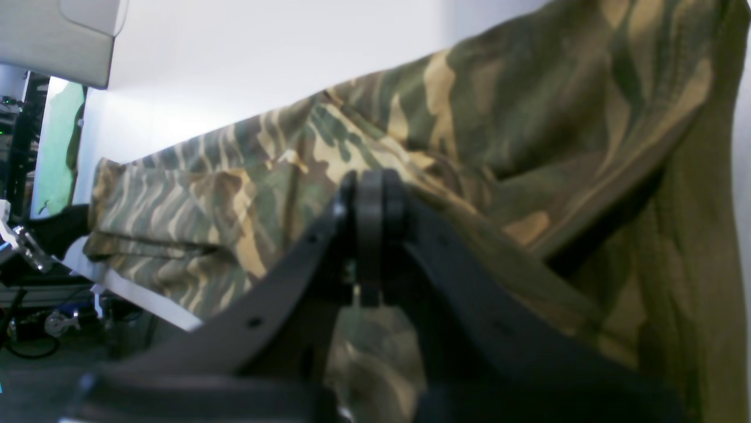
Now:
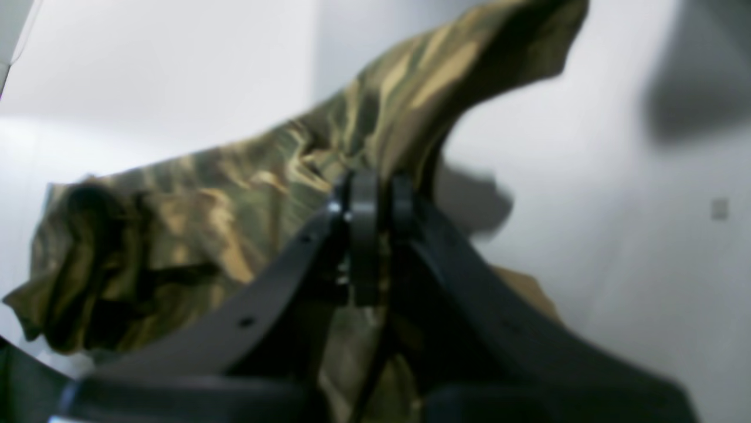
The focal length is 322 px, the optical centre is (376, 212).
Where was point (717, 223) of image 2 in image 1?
out of view
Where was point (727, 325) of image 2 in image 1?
out of view
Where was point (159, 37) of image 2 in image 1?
out of view
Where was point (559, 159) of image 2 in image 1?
out of view
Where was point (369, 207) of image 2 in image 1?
moved
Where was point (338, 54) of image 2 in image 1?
out of view
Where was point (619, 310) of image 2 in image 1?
out of view
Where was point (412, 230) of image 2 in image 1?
on the gripper
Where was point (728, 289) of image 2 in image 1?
out of view
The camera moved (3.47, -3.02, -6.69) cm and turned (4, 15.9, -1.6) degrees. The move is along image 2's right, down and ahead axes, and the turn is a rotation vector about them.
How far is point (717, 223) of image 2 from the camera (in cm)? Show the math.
In image 1: out of view, so can't triangulate
Depth by eye ≈ 15.5 cm
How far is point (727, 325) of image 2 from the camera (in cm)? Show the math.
In image 1: out of view, so can't triangulate
Depth by eye ≈ 14.9 cm
